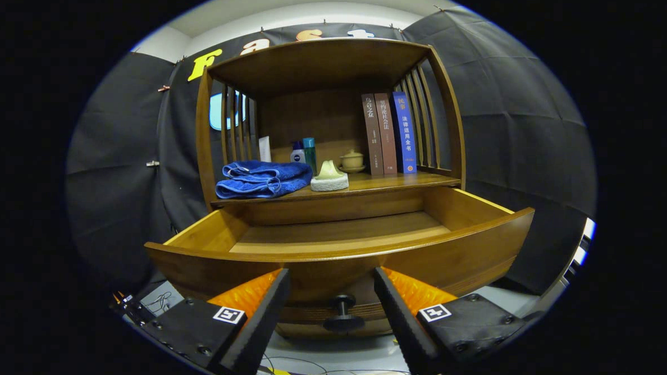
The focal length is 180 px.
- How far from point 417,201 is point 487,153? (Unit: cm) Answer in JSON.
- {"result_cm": 59.4}
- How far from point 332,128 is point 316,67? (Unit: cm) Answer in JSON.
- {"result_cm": 26.3}
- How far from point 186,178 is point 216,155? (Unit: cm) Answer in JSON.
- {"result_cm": 32.7}
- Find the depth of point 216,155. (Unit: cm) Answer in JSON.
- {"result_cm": 89.5}
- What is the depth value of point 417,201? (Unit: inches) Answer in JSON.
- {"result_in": 16.7}
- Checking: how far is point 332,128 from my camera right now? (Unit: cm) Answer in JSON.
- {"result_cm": 62.3}
